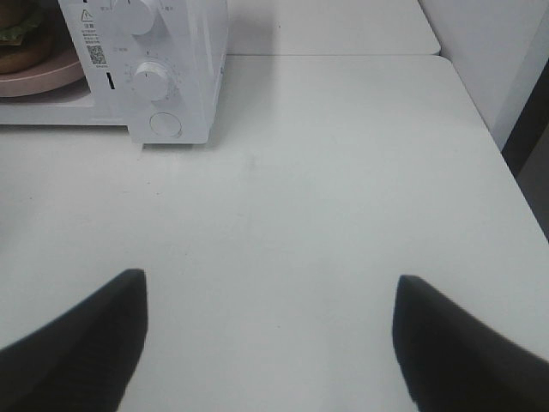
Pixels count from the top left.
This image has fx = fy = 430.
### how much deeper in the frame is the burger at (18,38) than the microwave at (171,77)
2.7in

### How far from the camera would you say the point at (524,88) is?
20.1in

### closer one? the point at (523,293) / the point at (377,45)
The point at (523,293)

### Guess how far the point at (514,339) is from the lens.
14.3in

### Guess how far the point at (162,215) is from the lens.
18.1in

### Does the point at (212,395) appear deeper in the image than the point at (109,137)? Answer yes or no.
No

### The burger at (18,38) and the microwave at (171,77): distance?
8.7in

